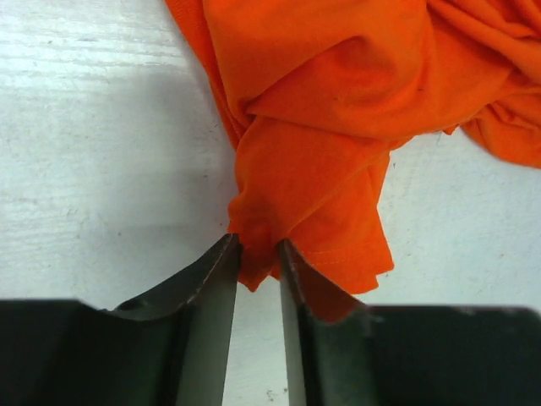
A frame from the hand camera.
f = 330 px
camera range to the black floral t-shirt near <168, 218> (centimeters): Can't see any black floral t-shirt.
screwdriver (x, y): No screwdriver visible.
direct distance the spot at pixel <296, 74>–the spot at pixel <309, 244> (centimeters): 7.5
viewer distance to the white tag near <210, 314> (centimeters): Not in this picture.
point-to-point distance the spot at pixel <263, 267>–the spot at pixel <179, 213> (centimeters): 4.8
